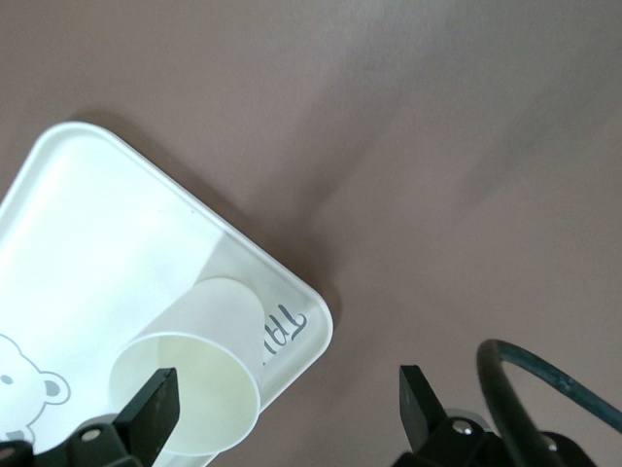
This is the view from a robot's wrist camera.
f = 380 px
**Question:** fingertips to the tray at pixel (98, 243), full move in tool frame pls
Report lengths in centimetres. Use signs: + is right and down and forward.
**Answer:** -13.1, -4.4, 9.2

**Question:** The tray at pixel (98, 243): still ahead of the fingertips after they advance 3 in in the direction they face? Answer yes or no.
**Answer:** yes

